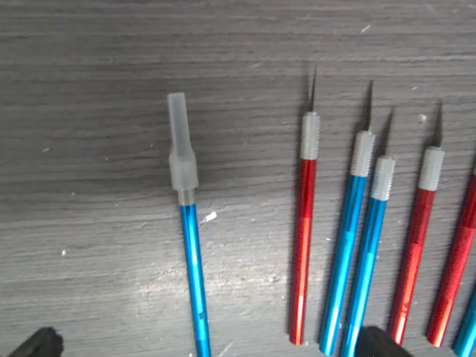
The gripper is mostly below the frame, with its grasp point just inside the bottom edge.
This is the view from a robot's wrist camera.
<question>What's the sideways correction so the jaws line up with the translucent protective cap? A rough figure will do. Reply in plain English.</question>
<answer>Close to 8 mm left.</answer>
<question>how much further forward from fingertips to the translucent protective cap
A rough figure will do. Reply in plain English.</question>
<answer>60 mm from the fingertips.</answer>
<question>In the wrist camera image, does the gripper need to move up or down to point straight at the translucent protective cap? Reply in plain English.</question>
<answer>Looks like up.</answer>
